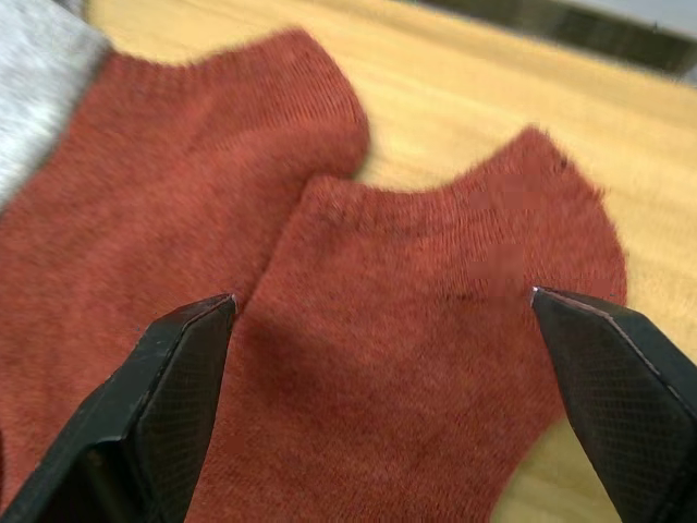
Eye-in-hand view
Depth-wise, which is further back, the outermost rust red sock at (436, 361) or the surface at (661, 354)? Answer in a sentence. Of the outermost rust red sock at (436, 361) and the surface at (661, 354), the more remote from the camera is the outermost rust red sock at (436, 361).
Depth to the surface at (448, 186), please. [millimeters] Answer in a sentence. In camera coordinates, the surface at (448, 186) has a depth of 134 mm.
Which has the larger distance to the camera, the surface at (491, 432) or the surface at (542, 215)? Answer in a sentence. Of the surface at (491, 432) and the surface at (542, 215), the one sitting further away is the surface at (542, 215).
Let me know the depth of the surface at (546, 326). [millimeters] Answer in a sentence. The camera is separated from the surface at (546, 326) by 96 mm.
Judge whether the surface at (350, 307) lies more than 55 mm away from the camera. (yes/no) Yes.
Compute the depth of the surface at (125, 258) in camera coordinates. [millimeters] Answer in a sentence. The range from the camera to the surface at (125, 258) is 119 mm.
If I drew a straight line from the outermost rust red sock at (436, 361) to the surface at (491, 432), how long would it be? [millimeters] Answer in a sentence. The real-world distance between the outermost rust red sock at (436, 361) and the surface at (491, 432) is approximately 21 mm.
